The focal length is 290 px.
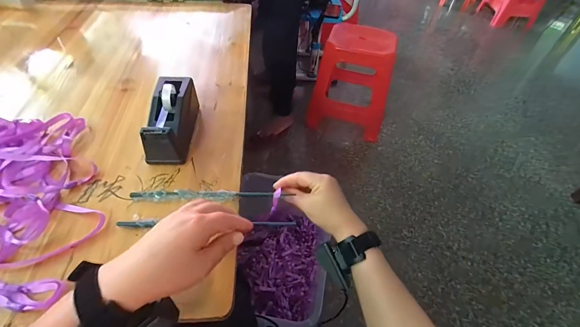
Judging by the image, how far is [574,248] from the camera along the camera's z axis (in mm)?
1279

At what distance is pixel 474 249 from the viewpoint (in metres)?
1.208

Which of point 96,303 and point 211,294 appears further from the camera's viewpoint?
point 211,294

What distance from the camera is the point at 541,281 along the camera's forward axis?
1.141 meters

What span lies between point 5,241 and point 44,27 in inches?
26.54

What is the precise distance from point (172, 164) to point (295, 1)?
1.151 m

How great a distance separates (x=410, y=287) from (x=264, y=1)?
1.349 metres

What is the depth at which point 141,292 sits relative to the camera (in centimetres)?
25.6

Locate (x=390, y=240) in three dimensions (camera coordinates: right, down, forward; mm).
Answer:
(415, 319, 1186)

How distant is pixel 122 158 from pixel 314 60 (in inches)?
60.25

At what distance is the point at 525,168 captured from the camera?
1598 millimetres

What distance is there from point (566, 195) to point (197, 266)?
1915 mm

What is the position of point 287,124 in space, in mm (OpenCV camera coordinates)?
(-14, -204, 1496)

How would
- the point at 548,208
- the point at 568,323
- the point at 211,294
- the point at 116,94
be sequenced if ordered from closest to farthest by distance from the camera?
the point at 211,294 < the point at 116,94 < the point at 568,323 < the point at 548,208

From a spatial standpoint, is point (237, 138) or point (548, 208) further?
point (548, 208)

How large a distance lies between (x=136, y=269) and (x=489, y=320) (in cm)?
122.5

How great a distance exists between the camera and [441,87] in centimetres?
203.9

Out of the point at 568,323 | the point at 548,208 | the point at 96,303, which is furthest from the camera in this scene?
the point at 548,208

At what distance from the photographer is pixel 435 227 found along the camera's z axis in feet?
4.119

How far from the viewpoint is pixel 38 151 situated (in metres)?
0.446

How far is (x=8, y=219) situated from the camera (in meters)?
0.386

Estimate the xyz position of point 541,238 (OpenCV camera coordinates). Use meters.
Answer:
(1.140, 0.337, 1.297)

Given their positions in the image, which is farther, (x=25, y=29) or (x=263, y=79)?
(x=263, y=79)
